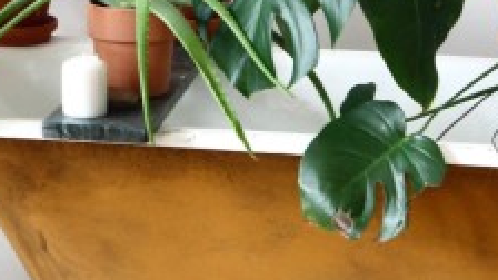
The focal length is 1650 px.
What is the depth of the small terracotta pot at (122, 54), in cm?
204.9
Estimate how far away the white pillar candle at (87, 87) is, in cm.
196.7
